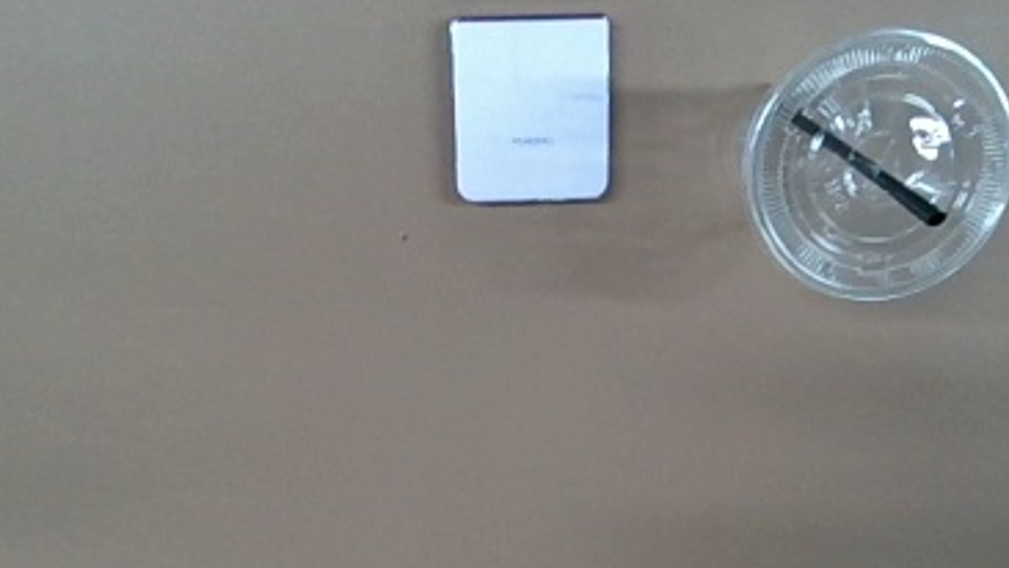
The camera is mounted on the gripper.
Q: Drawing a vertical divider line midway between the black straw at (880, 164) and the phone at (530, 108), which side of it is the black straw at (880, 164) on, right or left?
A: Right
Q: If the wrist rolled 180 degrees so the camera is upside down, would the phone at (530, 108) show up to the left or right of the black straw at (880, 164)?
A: Right
